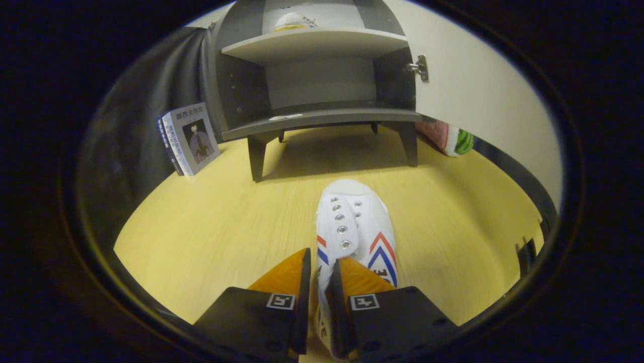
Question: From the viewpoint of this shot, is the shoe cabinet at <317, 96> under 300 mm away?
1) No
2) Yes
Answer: 1)

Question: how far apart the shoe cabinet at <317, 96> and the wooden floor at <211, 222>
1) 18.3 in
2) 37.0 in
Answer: 1)

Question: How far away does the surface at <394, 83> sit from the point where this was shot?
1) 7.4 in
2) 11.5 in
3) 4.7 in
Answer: 2)

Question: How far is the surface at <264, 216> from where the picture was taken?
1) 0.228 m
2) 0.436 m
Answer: 1)

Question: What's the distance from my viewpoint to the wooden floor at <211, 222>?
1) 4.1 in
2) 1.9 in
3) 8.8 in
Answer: 3)

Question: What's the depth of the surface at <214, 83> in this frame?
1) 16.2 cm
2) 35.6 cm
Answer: 1)

